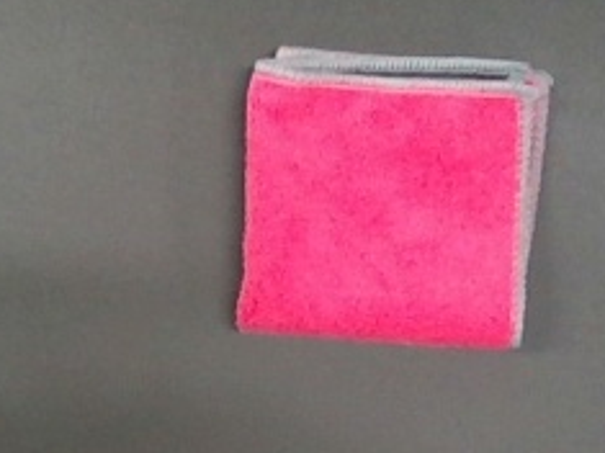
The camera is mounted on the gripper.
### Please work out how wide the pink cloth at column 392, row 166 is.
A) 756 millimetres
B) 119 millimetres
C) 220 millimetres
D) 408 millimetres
B

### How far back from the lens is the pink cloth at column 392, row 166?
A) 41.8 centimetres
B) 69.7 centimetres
A

